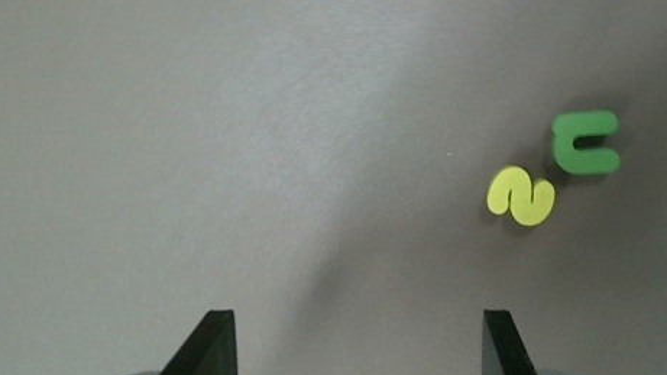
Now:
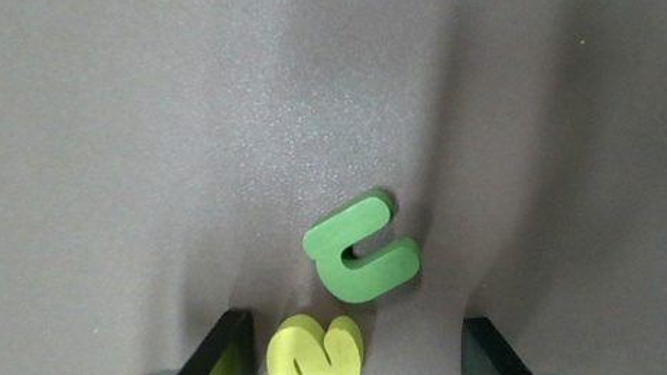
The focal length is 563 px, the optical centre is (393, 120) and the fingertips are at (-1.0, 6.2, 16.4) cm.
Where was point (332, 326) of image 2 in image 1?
[542, 180]
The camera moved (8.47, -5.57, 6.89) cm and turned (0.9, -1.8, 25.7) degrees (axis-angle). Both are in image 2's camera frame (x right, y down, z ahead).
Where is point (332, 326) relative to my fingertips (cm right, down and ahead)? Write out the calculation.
Same point in image 1: (542, 180)
Lens distortion: small
Without the rotation = (542, 180) rotated by (-0.9, 1.8, -25.7) degrees = (574, 114)
Shift in x = 574 − 332 = 242 px
Pixels from centre = 574 − 393 = 181 px
Depth = (focal length × move right − pixels from centre × move ahead) ÷ shift = (563 × 8.47 − 181 × 6.89) ÷ 242 = (4768.61 − 1247.09) ÷ 242 = 3521.52 ÷ 242 = 14.6 cm
Right of the camera = (x − centre x) × depth ÷ focal length = (332 − 393) × 14.6 ÷ 563 = -1.6 cm
Down from the camera = (y − centre y) × depth ÷ focal length = (326 − 120) × 14.6 ÷ 563 = 5.3 cm
Offset = (right, down, depth) − fingertips = (-1.6, 5.3, 14.6) − (-1.0, 6.2, 16.4) = (-0.6, -0.9, -1.8) cm
Would the fingertips close on that exact spot? maybe
